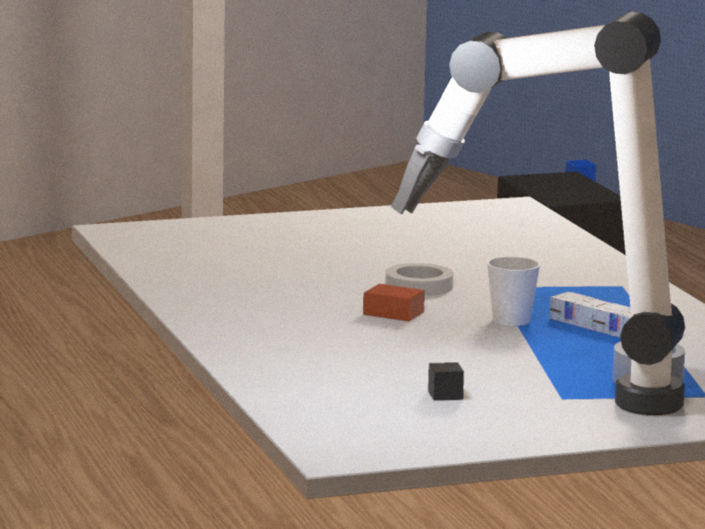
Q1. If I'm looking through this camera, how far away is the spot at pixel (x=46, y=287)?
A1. about 7.03 m

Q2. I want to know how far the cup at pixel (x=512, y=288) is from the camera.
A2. about 4.09 m

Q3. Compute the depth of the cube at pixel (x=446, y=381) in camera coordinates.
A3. about 3.75 m

